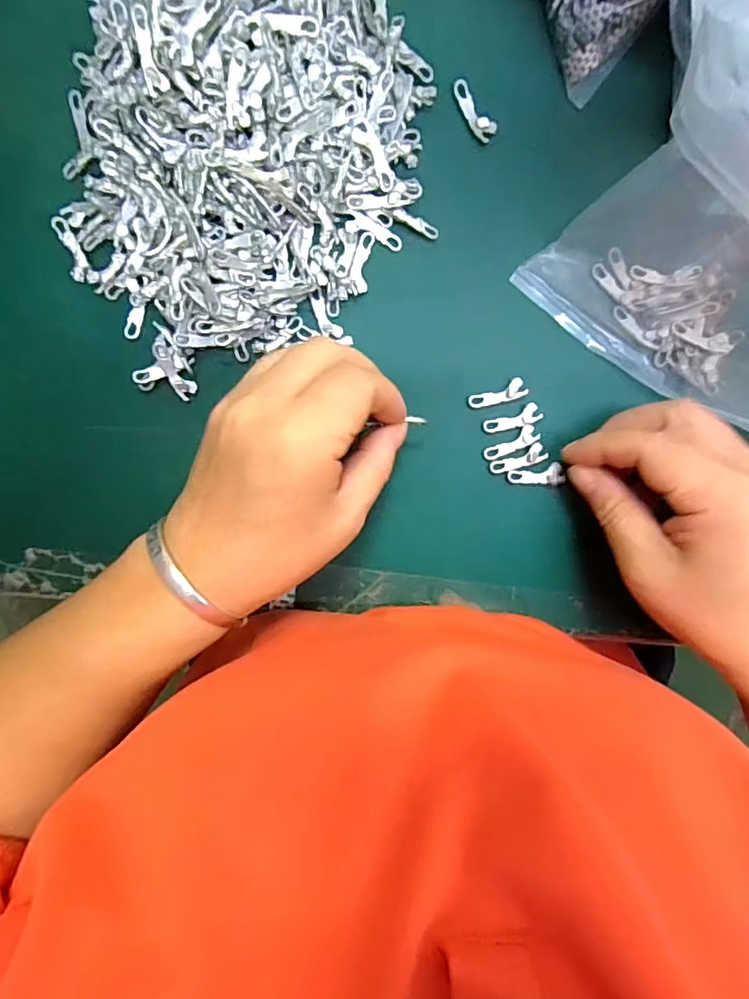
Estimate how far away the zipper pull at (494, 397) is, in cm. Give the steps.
Endpoints: (469, 407), (524, 385)
True size ~ 2.9 cm
Size in pixels = sqrt((524 - 469)**2 + (407 - 385)**2) = 59 px
Focal length ~ 540 px
Distance = focal length * true size / size in pixels = 540 * 2.9 / 59 = 26.5 cm
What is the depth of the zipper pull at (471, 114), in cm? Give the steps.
Endpoints: (453, 85), (491, 139)
True size ~ 3.1 cm
Size in pixels = sqrt((491 - 453)**2 + (139 - 85)**2) = 66 px
Distance = focal length * true size / size in pixels = 540 * 3.1 / 66 = 25.4 cm
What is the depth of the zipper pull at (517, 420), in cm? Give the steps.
Endpoints: (483, 432), (538, 409)
True size ~ 2.9 cm
Size in pixels = sqrt((538 - 483)**2 + (432 - 409)**2) = 60 px
Distance = focal length * true size / size in pixels = 540 * 2.9 / 60 = 26.1 cm
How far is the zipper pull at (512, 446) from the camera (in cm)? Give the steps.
Endpoints: (484, 458), (534, 431)
True size ~ 2.8 cm
Size in pixels = sqrt((534 - 484)**2 + (458 - 431)**2) = 57 px
Distance = focal length * true size / size in pixels = 540 * 2.8 / 57 = 26.5 cm
